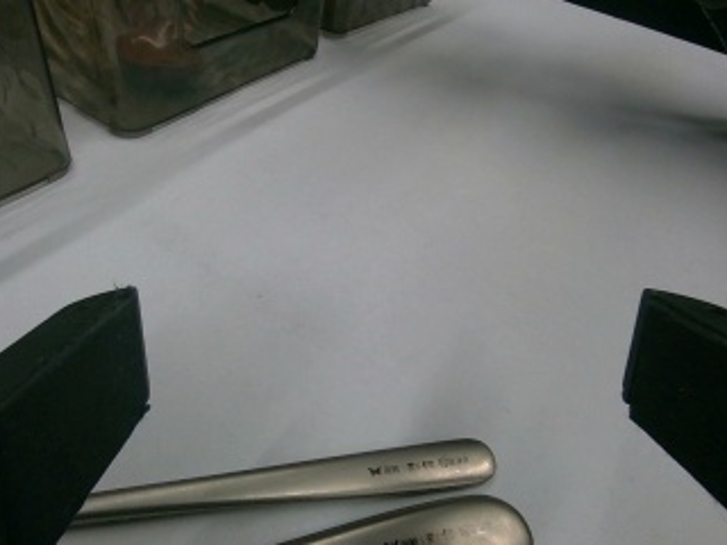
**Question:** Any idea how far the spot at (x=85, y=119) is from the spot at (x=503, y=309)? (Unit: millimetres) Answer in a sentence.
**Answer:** My estimate is 202 mm.

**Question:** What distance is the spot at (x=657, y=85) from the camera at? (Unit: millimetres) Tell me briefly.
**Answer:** About 393 mm.

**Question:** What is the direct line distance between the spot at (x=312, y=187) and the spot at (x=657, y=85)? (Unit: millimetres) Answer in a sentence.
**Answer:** I get 325 mm.

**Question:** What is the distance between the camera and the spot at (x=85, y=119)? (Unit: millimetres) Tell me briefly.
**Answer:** Looks like 219 mm.

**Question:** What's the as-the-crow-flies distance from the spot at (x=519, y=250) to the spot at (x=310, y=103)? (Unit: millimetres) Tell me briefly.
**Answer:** About 138 mm.

